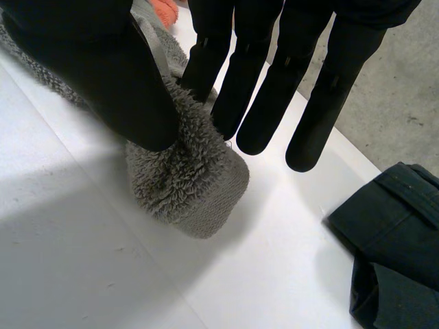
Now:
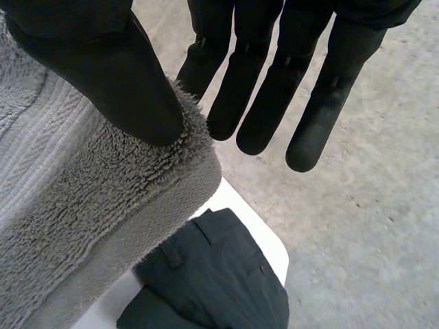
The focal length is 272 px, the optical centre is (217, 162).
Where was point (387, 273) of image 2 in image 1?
out of view
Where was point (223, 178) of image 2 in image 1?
[357, 149]
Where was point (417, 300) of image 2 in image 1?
out of view
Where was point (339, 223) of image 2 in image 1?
out of view
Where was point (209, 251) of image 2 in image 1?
out of view
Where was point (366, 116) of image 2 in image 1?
out of view
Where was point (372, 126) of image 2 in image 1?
out of view
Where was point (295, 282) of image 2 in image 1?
out of view
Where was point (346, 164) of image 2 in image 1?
out of view
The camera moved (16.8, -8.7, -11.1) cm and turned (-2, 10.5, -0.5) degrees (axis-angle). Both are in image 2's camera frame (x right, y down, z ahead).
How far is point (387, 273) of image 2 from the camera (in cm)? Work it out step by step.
Match in image 1: out of view, so can't triangulate
Depth: about 63.7 cm
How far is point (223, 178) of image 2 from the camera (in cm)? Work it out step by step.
Match in image 1: (357, 149)
Lens distortion: small
Corrected for the turn = (357, 149) rotated by (2, -10.5, 0.5) degrees = (299, 142)
Parallax in x = 299 - 223 = 76 px
Pixels from centre = 299 - 217 = 82 px
Depth = (focal length * move right - pixels from centre * move ahead) / parallax = (272 * 16.8 - 82 * (-11.1)) / 76 = (4569.6 - (-910.2)) / 76 = 5479.8 / 76 = 72.1 cm
